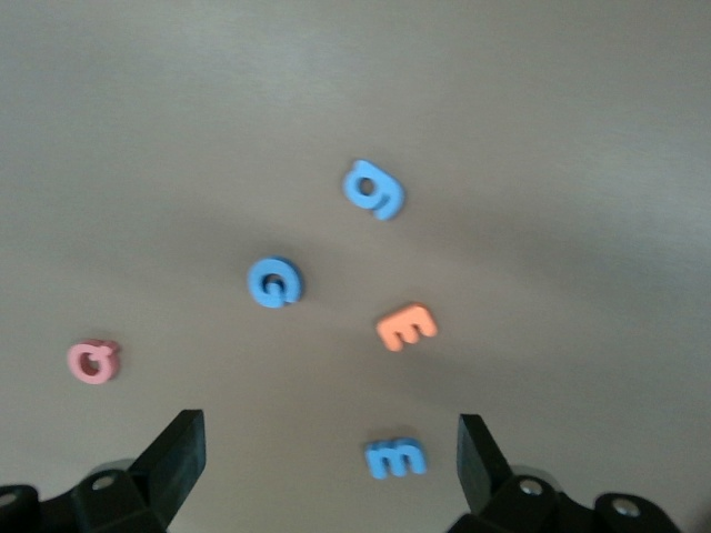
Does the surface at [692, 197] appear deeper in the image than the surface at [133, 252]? No
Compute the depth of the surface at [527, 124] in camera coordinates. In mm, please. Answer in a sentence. The surface at [527, 124] appears at a camera distance of 230 mm.
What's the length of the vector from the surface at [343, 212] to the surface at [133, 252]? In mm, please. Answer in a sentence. Between the surface at [343, 212] and the surface at [133, 252], the distance is 144 mm.
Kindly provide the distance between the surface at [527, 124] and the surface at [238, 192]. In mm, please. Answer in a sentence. The 3D distance between the surface at [527, 124] and the surface at [238, 192] comes to 170 mm.
